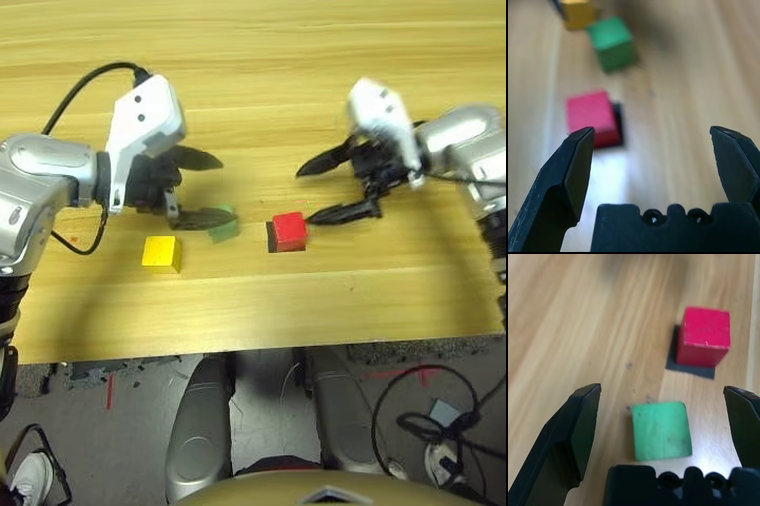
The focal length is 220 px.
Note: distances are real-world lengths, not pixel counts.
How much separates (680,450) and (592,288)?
0.669 ft

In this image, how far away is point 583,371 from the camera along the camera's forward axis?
21.7 centimetres

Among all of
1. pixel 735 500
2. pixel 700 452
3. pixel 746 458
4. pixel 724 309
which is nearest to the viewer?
pixel 735 500

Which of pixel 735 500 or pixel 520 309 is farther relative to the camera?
pixel 520 309

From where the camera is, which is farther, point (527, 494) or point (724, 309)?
point (724, 309)

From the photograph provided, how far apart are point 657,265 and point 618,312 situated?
3.34 inches

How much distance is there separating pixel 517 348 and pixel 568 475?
0.184 metres

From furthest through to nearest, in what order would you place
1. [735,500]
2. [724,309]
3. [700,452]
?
[724,309] → [700,452] → [735,500]

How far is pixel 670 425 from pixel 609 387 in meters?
0.078

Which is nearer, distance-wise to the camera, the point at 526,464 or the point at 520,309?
the point at 526,464

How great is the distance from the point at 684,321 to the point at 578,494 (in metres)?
0.167

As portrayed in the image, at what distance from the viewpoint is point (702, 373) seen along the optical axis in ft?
0.693

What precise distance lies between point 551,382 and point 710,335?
0.151 m

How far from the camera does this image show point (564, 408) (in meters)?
0.093

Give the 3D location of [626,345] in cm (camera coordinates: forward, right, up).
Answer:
(22.6, -0.7, 3.5)

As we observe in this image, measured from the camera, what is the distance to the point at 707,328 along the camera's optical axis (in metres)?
0.184

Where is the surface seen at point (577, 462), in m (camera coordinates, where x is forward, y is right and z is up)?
(0.083, -0.021, -0.031)

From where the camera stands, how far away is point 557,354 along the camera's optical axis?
225 mm

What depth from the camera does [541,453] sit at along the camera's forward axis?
7.3cm

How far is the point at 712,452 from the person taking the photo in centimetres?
18.2

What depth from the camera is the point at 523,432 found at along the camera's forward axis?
0.195 metres

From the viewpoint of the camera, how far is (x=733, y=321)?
23.3 cm

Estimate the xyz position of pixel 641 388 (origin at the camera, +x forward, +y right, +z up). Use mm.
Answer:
(208, 8, -8)
